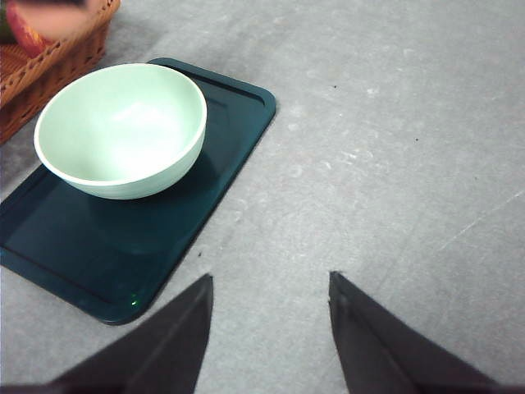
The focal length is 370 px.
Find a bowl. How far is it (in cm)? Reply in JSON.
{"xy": [121, 129], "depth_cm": 34.9}
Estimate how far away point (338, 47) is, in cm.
45.1
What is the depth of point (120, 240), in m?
0.304
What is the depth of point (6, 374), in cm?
25.2
